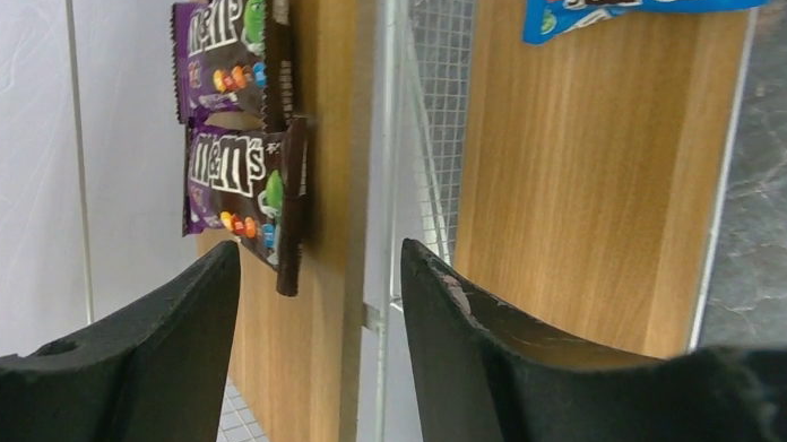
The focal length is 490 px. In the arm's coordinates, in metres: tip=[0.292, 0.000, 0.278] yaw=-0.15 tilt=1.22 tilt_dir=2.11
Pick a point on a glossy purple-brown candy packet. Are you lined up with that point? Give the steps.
Glossy purple-brown candy packet: pixel (245, 166)
Spot straight below the gripper: (705, 200)
Error right in the image ≈ -0.045 m
Error up in the image ≈ 0.024 m
Image right, in the arm's axes = (cos(yaw), sin(yaw)) = (cos(-0.15), sin(-0.15)) = (0.989, -0.149)
Image up, in the arm's axes = (-sin(yaw), cos(yaw)) = (0.149, 0.989)
Move = error right × image right + error up × image up = -0.045 × (0.989, -0.149) + 0.024 × (0.149, 0.989) = (-0.041, 0.030) m
Goal = tip + move = (0.292, 0.000) + (-0.041, 0.030) = (0.251, 0.030) m
Length of the move = √((-0.041)² + 0.030²) = 0.051 m
Lined up (within 0.02 m)? 0.051 ≥ 0.02, so no
